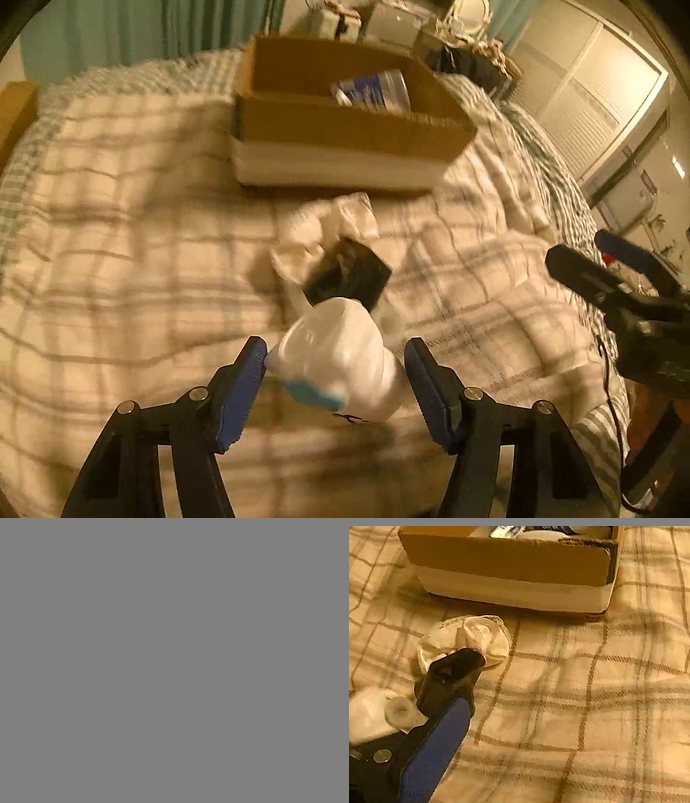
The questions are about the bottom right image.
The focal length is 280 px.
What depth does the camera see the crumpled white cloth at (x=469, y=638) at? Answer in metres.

0.273 m, roughly.

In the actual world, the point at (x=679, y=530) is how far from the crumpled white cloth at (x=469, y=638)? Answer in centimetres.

It comes to 29.9 cm.

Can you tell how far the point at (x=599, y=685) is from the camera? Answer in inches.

9.5 in from the camera.

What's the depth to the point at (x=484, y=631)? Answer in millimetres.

Approximately 276 mm.

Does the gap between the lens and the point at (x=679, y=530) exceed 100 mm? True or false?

true

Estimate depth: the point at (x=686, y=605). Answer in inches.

I'd say 10.0 in.

